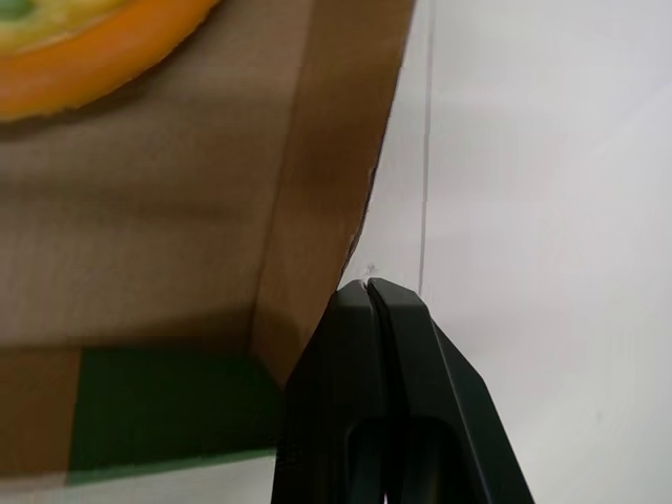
How much distance separates the camera from the spot at pixel [27, 266]? -> 0.101 m
How much distance separates the camera from the spot at pixel [279, 302]? -> 0.116 m
How much distance separates the camera from the spot at pixel [72, 47]? -> 0.089 m
How much distance separates the camera from the spot at pixel [264, 54]? -> 0.121 m
